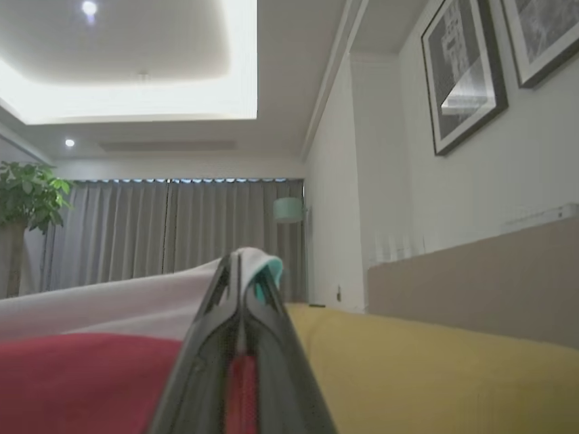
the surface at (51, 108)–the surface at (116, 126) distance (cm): 58
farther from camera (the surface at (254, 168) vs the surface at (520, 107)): surface at (254, 168)
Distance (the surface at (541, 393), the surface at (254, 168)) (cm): 360
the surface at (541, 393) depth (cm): 41
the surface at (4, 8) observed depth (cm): 183
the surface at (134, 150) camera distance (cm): 367
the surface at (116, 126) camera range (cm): 316
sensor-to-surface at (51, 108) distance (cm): 281
